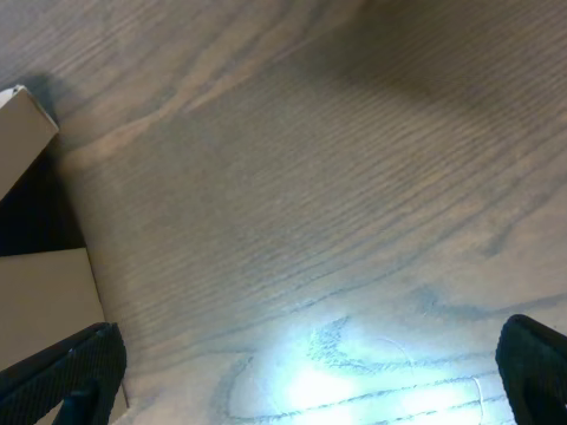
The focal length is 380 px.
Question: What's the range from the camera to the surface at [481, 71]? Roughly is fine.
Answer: 0.23 metres

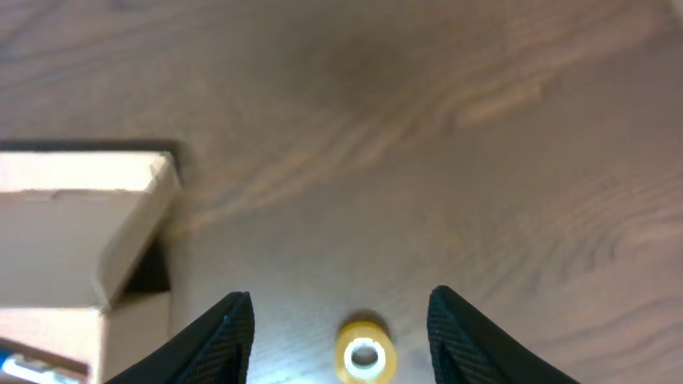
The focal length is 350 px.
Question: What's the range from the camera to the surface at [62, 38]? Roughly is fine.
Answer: 0.35 metres

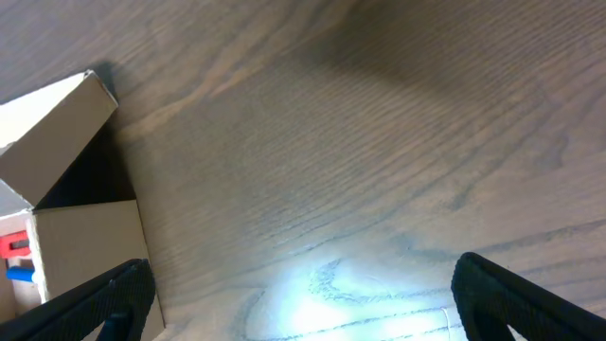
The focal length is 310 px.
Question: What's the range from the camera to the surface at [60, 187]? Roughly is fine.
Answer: 0.33 metres

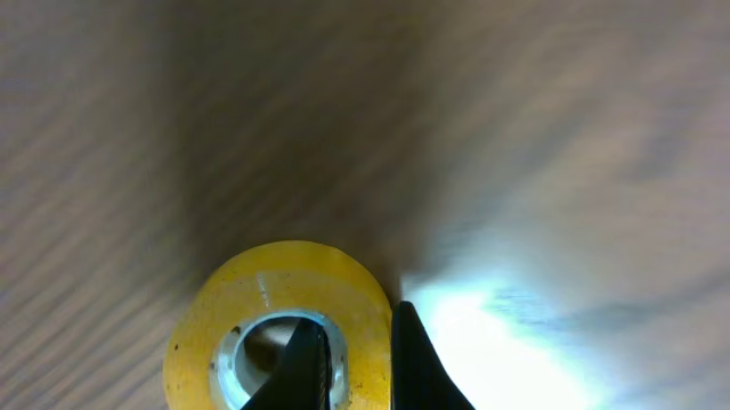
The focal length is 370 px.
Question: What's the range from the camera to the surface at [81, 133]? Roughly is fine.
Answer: 0.09 metres

